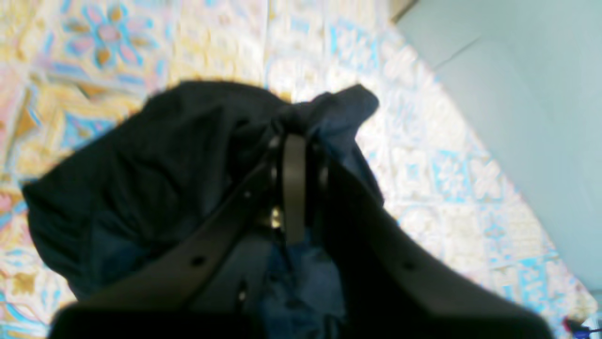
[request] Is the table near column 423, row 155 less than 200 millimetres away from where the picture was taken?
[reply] nope
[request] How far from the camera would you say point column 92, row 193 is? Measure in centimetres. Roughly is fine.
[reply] 17
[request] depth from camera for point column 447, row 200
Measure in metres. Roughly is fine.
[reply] 0.37
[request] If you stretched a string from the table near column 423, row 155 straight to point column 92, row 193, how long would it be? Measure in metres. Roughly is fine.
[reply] 0.38
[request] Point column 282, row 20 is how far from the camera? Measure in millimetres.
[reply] 312
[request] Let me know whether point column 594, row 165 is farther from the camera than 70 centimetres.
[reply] nope
